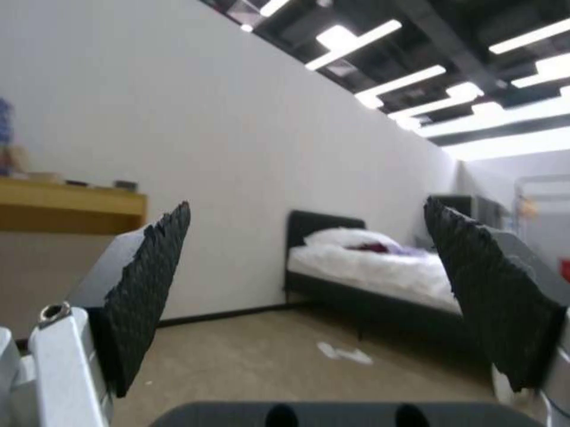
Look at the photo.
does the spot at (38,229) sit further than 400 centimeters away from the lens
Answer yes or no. no
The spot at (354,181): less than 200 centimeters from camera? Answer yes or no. no
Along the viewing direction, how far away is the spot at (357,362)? Around 193 centimeters.
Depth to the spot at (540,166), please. Somewhere near 509 centimeters.
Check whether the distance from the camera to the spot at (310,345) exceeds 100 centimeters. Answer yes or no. yes
